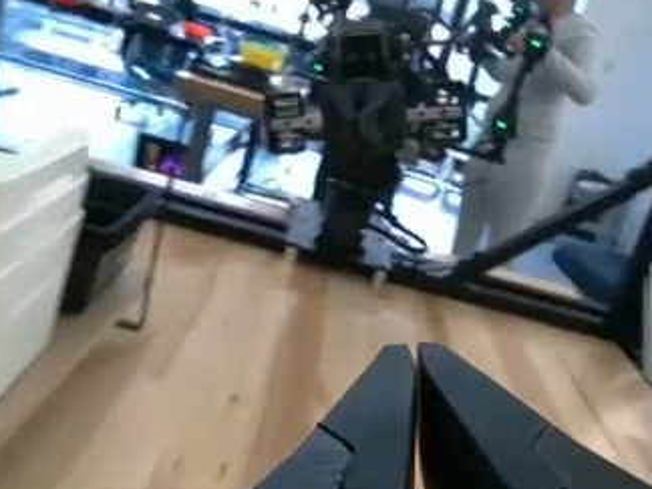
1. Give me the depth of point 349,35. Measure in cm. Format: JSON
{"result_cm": 59.9}
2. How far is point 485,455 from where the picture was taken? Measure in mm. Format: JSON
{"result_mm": 67}
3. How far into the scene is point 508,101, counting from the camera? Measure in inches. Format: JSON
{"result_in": 90.7}
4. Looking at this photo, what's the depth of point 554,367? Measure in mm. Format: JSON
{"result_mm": 677}
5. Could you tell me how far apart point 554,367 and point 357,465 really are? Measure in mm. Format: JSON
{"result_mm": 666}
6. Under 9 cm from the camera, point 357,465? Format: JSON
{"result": true}
